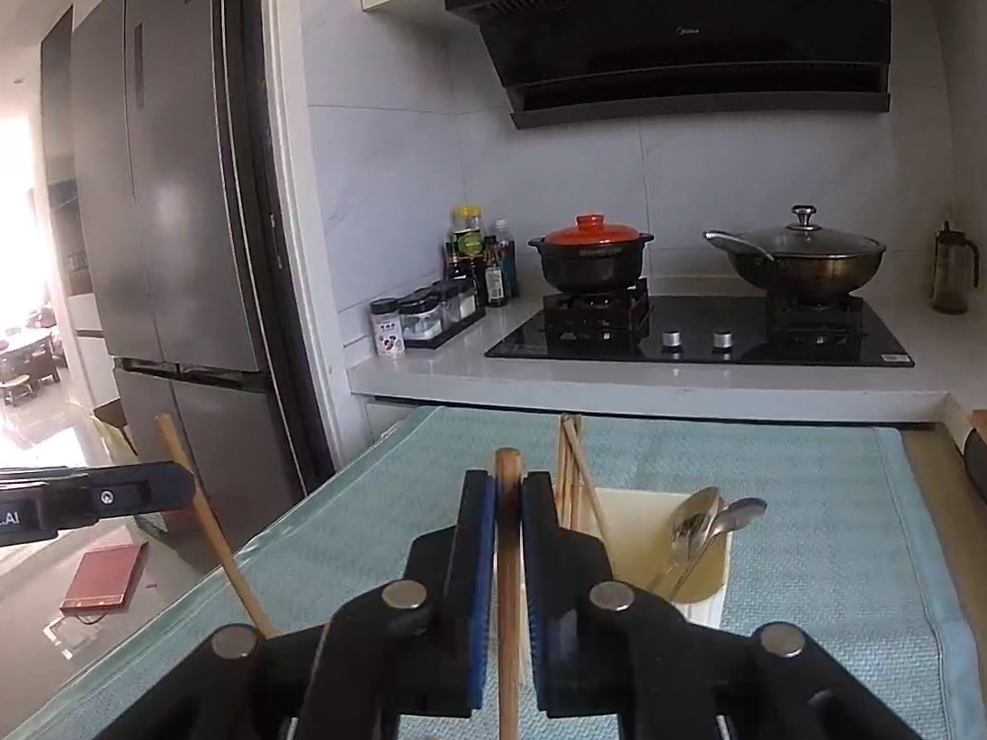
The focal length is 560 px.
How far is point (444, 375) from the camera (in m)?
0.934
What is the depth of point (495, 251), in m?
1.342
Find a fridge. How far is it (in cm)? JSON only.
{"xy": [175, 238], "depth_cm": 106.5}
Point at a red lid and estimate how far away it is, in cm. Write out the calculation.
Location: (590, 230)
Endpoints: (560, 229), (636, 229)
Span in the image = 636 − 560 = 76 px
Physical span ≈ 15.2 cm
Depth = focal length × physical span ÷ span in the image = 560 × 15.2 ÷ 76 = 112.0 cm
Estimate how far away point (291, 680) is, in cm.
6.4
